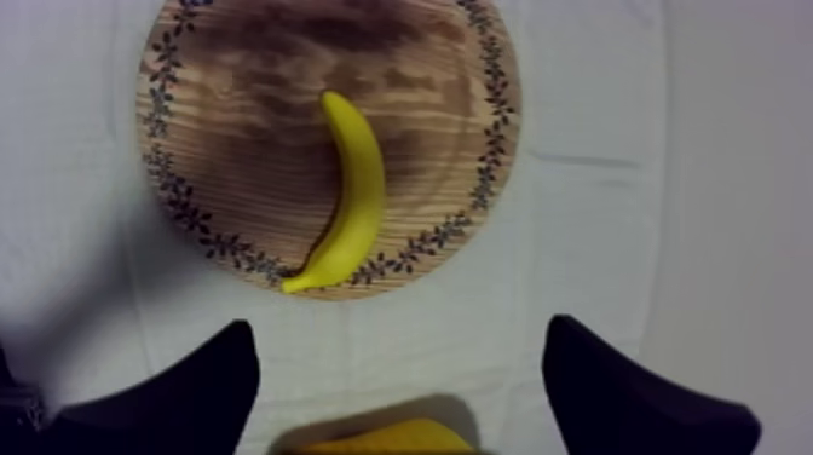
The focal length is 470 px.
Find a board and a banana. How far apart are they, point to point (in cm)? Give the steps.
Board: pixel (230, 108), depth ~ 31.0 cm
Banana: pixel (347, 194), depth ~ 32.9 cm
Difference across the image ~ 10.5 cm
Depth difference = 32.9 - 31.0 = 1.9 cm
Distance = sqrt(difference across the image**2 + depth difference**2) = sqrt(10.5**2 + 1.9**2) = 10.7 cm
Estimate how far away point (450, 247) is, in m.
0.383
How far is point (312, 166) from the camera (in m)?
0.340
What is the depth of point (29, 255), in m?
0.271
